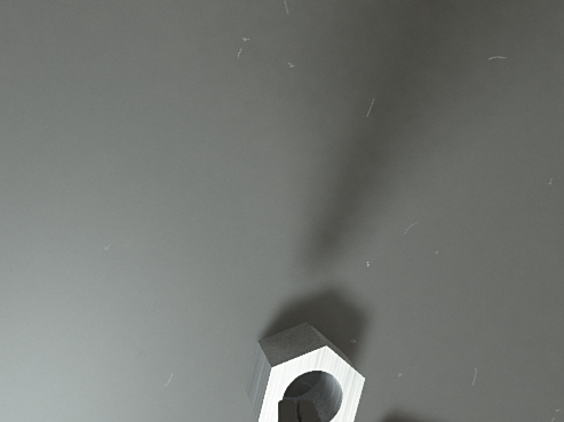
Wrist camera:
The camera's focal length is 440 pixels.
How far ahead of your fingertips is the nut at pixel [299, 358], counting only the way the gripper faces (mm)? To be level with the nut at pixel [299, 358], the gripper must still advance 22 millimetres.
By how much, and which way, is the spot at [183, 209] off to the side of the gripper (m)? Measured left/right from the fingertips, the spot at [183, 209] sits 0.04 metres to the left.
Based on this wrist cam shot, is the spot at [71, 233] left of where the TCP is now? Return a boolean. True
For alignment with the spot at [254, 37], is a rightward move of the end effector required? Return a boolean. False
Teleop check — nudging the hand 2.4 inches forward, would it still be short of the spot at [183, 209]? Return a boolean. False
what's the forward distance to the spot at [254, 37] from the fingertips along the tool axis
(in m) In the gripper's forward direction, the gap from the tips to the spot at [254, 37] measures 0.04 metres.
